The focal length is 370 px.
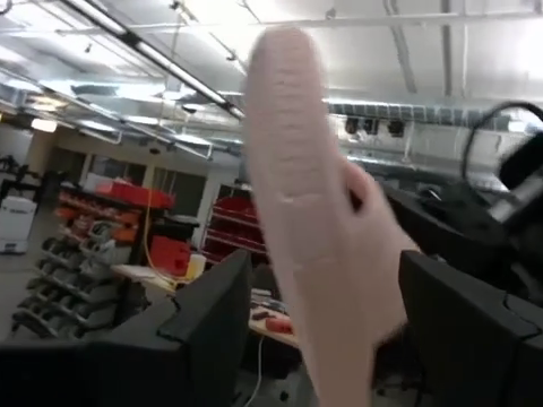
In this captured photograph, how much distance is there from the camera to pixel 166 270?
278.6 centimetres

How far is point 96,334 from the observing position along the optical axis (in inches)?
111.77

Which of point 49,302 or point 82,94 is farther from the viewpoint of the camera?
point 82,94

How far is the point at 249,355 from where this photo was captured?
2556mm

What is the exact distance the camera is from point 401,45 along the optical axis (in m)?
3.12

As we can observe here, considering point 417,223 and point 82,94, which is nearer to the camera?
point 417,223

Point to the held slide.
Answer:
(310,226)

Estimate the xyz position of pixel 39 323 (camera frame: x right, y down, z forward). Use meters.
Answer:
(-1.827, 0.951, 2.980)

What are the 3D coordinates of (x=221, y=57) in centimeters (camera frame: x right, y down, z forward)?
(-54.2, -160.1, 404.8)

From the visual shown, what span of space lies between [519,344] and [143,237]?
9.721ft

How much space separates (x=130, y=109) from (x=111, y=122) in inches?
15.37

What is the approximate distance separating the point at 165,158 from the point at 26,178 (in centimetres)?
192.2

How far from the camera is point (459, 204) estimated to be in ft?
0.66

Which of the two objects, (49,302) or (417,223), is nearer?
(417,223)

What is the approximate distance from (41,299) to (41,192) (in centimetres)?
287.2

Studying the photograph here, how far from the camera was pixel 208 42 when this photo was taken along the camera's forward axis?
3864 mm

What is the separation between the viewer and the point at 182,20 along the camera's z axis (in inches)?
140.69

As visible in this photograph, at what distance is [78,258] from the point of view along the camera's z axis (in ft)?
9.58
